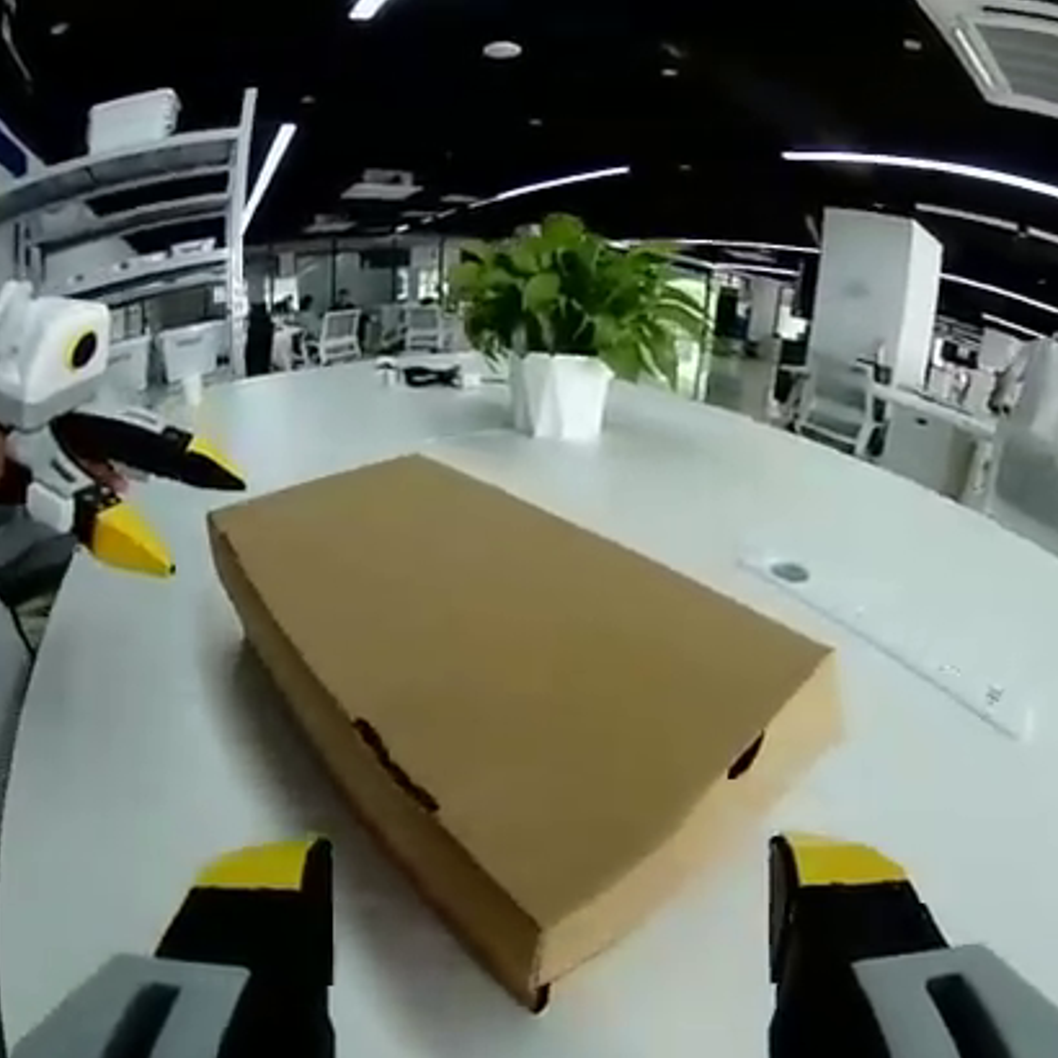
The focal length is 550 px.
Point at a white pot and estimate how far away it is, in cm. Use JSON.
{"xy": [561, 393], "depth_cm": 72.5}
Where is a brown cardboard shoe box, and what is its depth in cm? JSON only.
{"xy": [550, 718], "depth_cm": 15.4}
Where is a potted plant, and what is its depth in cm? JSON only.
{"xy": [561, 303], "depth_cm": 62.4}
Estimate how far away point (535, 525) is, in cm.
26.0
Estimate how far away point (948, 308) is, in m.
4.403
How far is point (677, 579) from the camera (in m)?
0.223
